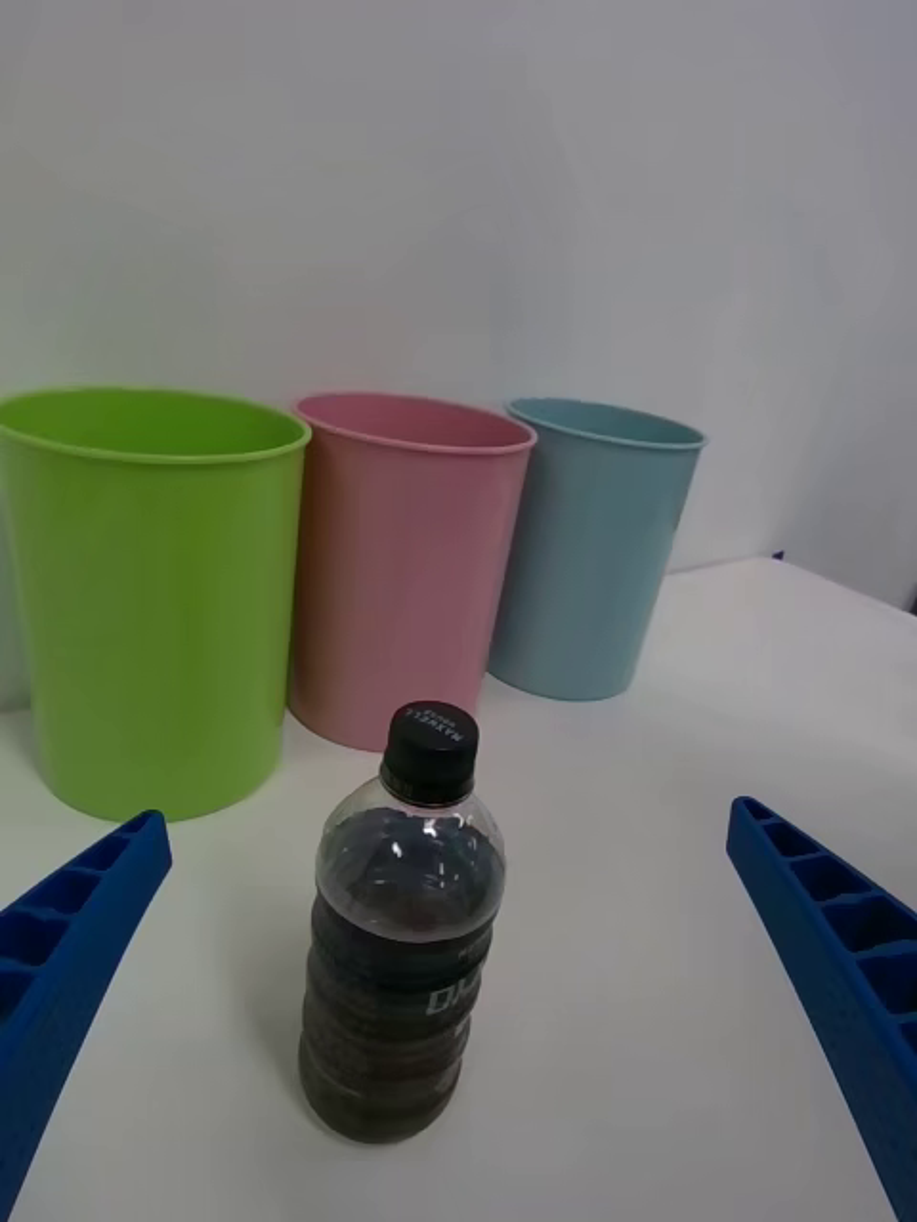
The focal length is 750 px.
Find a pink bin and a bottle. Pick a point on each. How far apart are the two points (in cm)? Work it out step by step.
Pink bin: pixel (402, 537), depth ~ 45.5 cm
Bottle: pixel (409, 888), depth ~ 24.3 cm
Offset in the image plane ~ 13.7 cm
Depth offset = 45.5 - 24.3 = 21.2 cm
Distance = sqrt(offset in the image plane**2 + depth offset**2) = sqrt(13.7**2 + 21.2**2) = 25.2 cm
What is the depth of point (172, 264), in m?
0.45
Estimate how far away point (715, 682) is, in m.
0.69
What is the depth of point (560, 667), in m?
0.61
